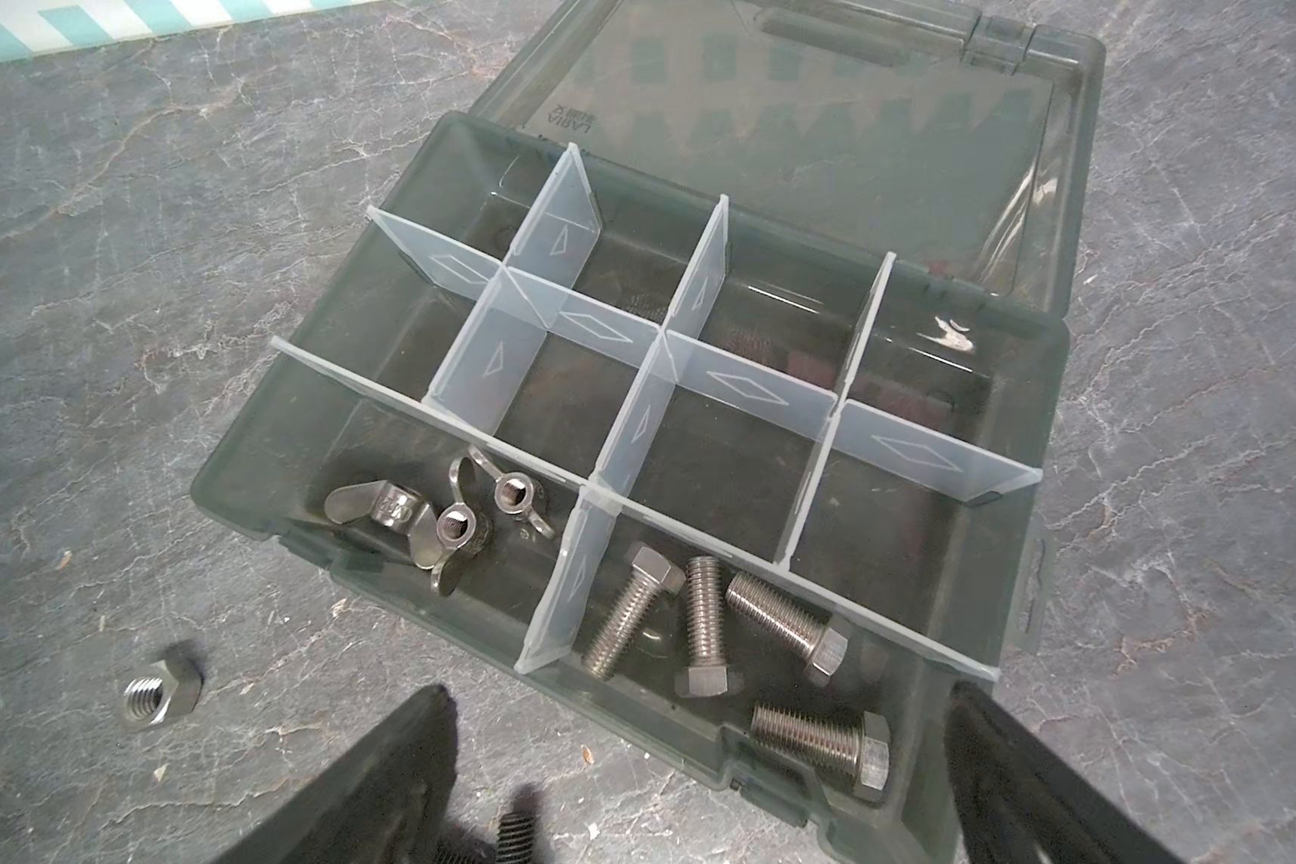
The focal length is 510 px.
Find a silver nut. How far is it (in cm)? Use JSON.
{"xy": [157, 698], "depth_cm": 21.7}
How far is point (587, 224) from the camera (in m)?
0.259
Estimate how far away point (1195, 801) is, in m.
0.193
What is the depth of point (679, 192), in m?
0.228
